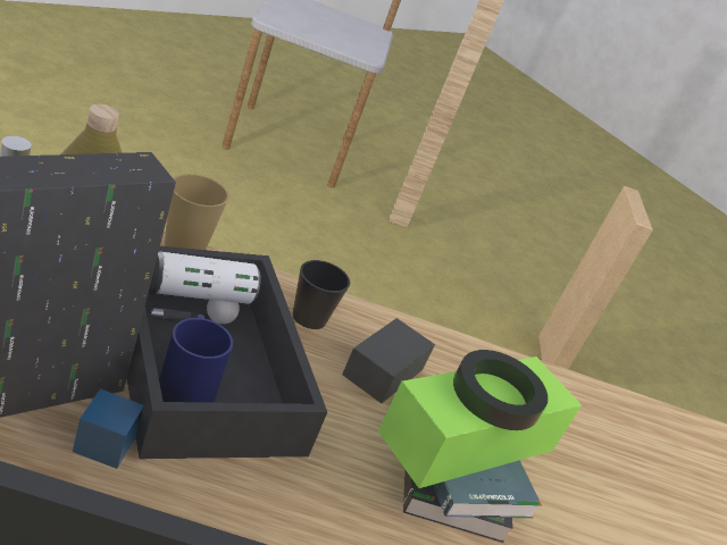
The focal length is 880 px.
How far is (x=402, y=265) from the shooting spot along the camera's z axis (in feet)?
9.045

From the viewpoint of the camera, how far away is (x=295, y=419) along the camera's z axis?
3.281 ft

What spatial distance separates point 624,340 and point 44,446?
7.338ft

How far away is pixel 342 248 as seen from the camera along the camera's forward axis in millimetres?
2720

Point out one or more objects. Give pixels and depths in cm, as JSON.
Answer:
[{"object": "cup", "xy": [193, 217], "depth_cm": 122.8}, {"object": "ball", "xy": [222, 311], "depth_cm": 116.2}, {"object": "cube", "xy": [108, 428], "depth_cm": 91.5}, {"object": "battery", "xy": [169, 315], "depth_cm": 115.1}]

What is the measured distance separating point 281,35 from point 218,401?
1908 millimetres

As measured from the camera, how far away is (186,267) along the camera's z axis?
3.617ft

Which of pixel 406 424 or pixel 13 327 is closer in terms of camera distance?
pixel 13 327

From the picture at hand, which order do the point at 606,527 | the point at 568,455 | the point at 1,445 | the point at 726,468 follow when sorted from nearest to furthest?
the point at 1,445
the point at 606,527
the point at 568,455
the point at 726,468

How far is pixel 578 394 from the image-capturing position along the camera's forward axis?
1340 mm

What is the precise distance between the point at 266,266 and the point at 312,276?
8.6 cm

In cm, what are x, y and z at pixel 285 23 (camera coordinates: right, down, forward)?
(-24.8, -79.4, 281.1)

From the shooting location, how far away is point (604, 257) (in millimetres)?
2354

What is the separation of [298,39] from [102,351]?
6.427 ft

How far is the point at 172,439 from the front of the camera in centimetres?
95.9

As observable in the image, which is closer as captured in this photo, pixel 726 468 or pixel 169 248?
pixel 169 248

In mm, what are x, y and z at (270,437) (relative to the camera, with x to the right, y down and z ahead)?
(-106, 188, 1006)

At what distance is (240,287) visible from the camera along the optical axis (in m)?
1.134
